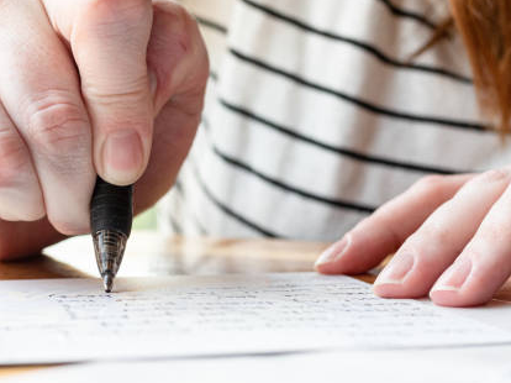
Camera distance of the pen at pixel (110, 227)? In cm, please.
Looking through the camera, the pen at pixel (110, 227) is about 28.8 centimetres away.
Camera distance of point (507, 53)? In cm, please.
Looking through the camera, point (507, 53) is about 43.9 centimetres away.
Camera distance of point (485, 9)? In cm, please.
Looking through the camera, point (485, 9) is about 43.5 centimetres away.
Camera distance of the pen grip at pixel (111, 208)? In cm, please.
Looking through the camera, the pen grip at pixel (111, 208) is about 29.2 centimetres away.
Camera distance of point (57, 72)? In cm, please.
Looking through the camera, point (57, 72) is about 28.4 centimetres away.
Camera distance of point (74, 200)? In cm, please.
Looking through the camera, point (74, 200) is about 29.4 centimetres away.
